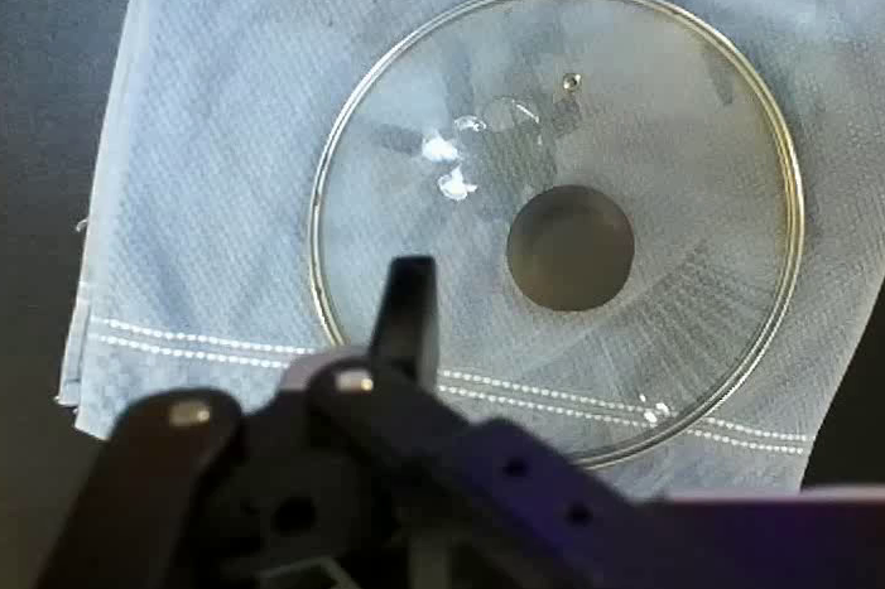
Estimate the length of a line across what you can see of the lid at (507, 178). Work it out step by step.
Physical span ≈ 26.4 cm
Edge pixels: (346, 104), (784, 306)
Span in the image = √((784 - 346)² + (306 - 104)²) = 482 px
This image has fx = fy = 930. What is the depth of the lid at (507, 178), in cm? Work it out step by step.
Depth = focal length · physical span / span in the image = 930 · 26.4 / 482 = 50.9 cm
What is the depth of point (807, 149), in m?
0.505
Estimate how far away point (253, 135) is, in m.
0.468
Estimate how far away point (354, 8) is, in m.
0.465
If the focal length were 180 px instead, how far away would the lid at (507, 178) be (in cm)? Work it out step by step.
Depth = focal length · physical span / span in the image = 180 · 26.4 / 482 = 9.9 cm
